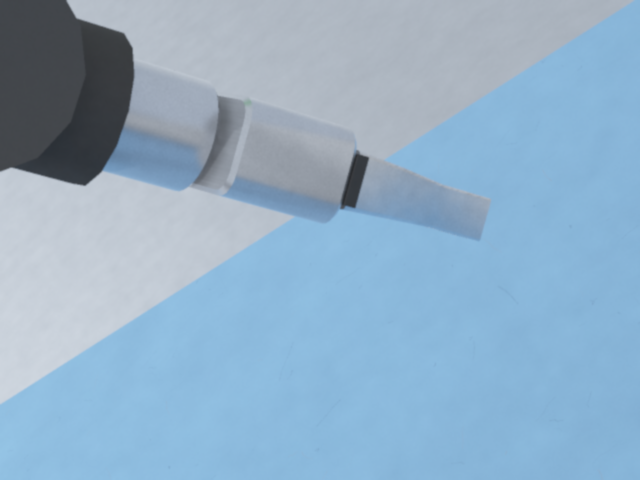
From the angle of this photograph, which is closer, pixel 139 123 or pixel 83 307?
pixel 139 123

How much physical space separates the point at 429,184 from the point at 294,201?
8.1 centimetres

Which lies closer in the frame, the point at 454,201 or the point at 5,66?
the point at 5,66

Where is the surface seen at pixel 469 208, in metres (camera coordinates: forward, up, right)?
(0.851, 0.014, 0.067)

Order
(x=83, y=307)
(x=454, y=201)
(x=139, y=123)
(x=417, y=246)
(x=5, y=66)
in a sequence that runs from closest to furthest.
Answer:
(x=5, y=66), (x=139, y=123), (x=454, y=201), (x=417, y=246), (x=83, y=307)

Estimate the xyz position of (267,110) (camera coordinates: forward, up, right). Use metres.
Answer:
(0.767, 0.053, -0.021)

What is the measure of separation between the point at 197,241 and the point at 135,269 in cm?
14.5

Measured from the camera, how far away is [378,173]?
803mm

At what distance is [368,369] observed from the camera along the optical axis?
104.0 centimetres

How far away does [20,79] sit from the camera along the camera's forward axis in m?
0.711

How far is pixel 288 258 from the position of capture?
1209mm

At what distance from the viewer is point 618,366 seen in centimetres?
89.3

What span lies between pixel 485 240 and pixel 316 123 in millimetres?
304

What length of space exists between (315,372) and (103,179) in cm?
259.8

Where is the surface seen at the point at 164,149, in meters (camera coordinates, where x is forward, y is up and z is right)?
(0.767, 0.037, -0.063)

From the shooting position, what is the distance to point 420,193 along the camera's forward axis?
2.711ft

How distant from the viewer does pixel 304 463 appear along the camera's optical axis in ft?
3.312

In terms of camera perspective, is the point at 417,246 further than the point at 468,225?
Yes

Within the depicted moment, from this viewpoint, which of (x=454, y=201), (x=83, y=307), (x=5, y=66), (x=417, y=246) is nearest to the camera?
(x=5, y=66)

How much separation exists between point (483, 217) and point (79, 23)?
0.739ft

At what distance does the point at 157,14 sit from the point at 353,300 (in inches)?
124.67

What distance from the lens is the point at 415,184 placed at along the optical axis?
2.693 ft

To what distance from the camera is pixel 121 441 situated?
116.8cm
